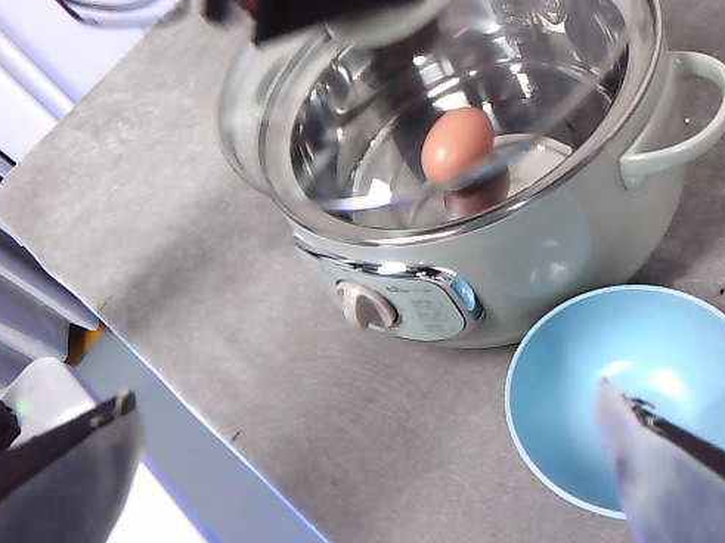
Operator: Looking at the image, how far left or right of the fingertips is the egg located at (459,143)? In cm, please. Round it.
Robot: Right 5 cm.
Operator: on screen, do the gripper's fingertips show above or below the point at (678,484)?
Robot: Above.
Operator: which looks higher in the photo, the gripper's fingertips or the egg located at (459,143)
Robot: The egg located at (459,143).
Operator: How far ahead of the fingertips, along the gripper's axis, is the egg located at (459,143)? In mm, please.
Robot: 300 mm.
